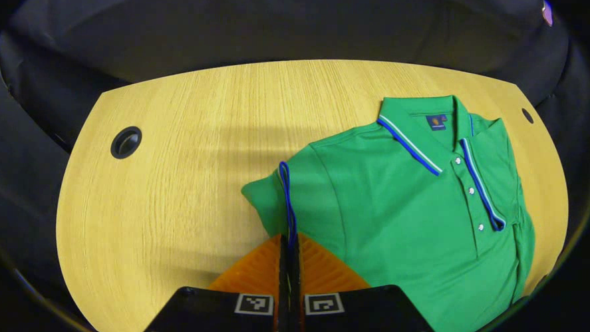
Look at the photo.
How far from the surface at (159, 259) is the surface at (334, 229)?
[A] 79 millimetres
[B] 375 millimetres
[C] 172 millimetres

C

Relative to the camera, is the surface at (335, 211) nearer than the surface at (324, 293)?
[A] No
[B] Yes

A

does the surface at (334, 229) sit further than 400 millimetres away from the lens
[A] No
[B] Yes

A

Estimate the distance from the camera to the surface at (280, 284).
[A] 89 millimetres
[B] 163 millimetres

A

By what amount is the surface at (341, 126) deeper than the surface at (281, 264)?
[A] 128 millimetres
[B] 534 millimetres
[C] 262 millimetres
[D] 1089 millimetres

A

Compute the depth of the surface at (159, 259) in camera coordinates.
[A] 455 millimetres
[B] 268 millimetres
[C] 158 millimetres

C

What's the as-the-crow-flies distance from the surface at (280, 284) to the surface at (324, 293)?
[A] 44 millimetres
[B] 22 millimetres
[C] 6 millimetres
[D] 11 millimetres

B

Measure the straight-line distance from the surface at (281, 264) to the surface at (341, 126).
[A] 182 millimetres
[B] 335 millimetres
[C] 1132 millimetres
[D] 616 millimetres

A

